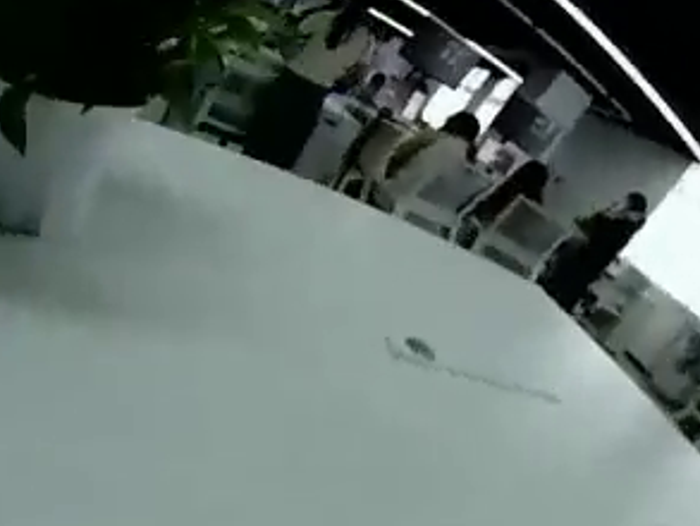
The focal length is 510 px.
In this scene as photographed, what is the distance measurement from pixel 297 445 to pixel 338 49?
8.334 ft

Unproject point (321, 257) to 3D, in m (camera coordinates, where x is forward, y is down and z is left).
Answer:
(0.686, -0.009, 0.039)

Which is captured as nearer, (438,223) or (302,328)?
(302,328)

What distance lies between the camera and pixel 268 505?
0.28 m

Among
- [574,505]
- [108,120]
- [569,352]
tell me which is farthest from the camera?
[569,352]

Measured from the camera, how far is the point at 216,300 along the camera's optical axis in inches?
18.29

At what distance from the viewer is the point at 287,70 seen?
2556 millimetres

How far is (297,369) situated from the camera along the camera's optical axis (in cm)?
42.8

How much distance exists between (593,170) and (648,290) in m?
1.89

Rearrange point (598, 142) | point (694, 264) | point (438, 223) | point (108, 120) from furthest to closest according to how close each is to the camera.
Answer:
point (598, 142)
point (694, 264)
point (438, 223)
point (108, 120)

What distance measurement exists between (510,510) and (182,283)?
361 mm

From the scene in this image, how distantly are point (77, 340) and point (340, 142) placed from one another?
305.2cm

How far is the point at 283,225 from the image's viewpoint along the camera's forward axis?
0.72m

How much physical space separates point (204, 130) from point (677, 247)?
14.504ft

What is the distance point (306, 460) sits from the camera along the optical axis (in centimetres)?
33.3

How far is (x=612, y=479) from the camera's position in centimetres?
51.3

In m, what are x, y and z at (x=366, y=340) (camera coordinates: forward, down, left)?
(0.537, 0.083, -0.018)

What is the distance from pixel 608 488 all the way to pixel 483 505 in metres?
0.23

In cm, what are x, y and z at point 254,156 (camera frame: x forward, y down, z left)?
(274.2, -59.9, 54.7)

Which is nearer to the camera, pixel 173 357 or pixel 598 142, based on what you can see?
pixel 173 357

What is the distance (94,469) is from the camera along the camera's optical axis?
0.25 meters

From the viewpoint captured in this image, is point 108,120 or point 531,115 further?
point 531,115

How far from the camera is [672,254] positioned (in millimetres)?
4381
